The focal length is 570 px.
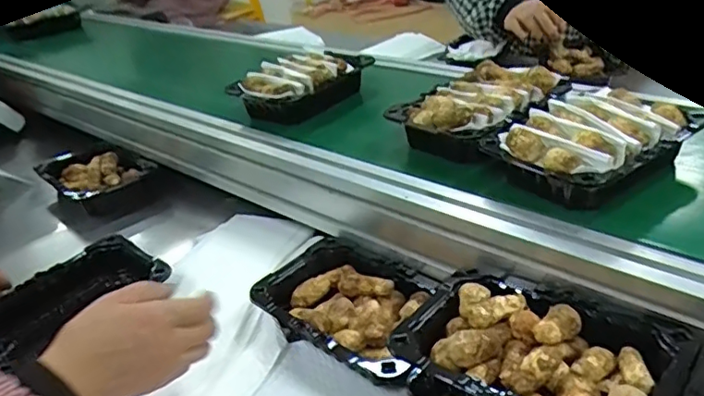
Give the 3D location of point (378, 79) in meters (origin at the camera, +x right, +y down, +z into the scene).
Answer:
(0.038, -0.172, 0.830)

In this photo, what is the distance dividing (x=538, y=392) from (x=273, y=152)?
415 mm

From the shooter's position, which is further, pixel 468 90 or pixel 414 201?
pixel 468 90

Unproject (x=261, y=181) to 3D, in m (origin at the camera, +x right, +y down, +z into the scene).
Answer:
(-0.112, -0.020, 0.709)

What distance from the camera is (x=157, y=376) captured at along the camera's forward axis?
43.6 cm

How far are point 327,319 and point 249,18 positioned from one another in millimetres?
2266

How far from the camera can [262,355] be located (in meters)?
0.52

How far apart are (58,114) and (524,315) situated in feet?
2.93

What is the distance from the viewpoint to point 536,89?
2.023ft

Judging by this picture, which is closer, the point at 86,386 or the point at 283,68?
the point at 86,386

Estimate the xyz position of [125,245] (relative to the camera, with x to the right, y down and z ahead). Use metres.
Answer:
(-0.256, 0.054, 0.645)

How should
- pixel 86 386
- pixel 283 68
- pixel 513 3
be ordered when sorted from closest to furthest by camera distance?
pixel 86 386
pixel 283 68
pixel 513 3

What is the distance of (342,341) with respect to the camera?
20.02 inches

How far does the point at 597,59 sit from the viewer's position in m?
1.03

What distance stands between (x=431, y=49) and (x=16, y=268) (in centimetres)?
98.1

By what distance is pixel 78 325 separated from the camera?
41.2cm

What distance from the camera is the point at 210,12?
2.25 meters

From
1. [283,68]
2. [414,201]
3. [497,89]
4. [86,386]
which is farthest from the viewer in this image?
[283,68]

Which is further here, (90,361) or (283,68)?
(283,68)

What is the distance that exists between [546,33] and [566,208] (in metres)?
0.64

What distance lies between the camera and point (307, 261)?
1.997 feet

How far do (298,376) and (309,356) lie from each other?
23 mm

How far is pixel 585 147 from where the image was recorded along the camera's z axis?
0.48 m
